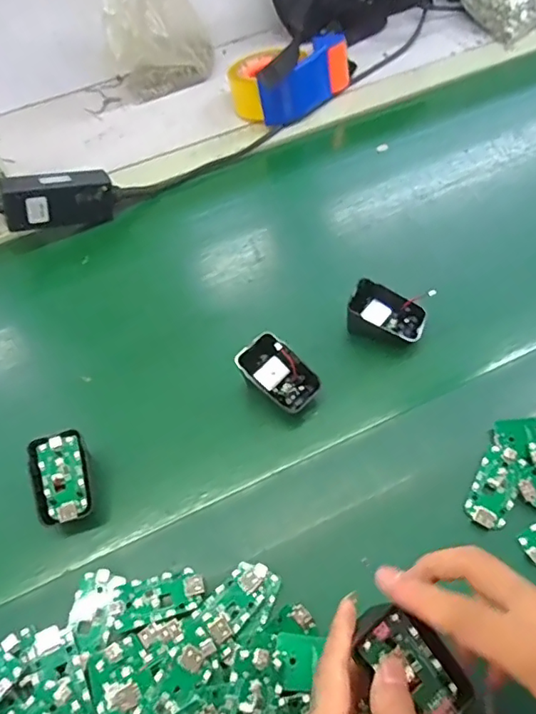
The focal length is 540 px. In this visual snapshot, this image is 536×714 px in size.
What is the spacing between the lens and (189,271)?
2.504ft

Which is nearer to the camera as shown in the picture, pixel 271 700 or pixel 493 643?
pixel 493 643

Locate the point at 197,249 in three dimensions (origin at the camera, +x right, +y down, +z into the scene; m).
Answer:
(-0.100, -0.152, 0.758)

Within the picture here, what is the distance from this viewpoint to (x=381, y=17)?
827 mm

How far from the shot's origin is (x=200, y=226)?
29.54 inches

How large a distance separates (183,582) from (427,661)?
6.65 inches

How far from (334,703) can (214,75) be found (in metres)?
0.806

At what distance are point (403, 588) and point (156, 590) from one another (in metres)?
0.180

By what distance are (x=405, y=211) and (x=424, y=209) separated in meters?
0.022

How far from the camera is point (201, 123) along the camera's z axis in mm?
729

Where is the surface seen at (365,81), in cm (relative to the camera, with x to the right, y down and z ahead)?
(14.1, -39.8, 77.5)

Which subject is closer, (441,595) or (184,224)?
(441,595)

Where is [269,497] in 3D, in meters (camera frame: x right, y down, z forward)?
(0.001, 0.108, 0.415)

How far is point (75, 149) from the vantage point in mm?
711

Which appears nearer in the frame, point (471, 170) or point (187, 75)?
point (471, 170)

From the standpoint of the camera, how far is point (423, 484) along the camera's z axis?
41.1 cm

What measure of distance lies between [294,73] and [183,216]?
231mm

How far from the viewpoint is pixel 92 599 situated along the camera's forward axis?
379 millimetres

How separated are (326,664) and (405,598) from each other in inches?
2.10

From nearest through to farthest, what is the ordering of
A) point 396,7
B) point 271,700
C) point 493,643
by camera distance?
point 493,643 → point 271,700 → point 396,7

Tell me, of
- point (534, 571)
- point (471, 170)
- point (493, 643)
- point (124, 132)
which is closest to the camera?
point (493, 643)

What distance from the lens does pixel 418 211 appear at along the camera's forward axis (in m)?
0.603

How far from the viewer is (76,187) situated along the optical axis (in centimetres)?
58.2
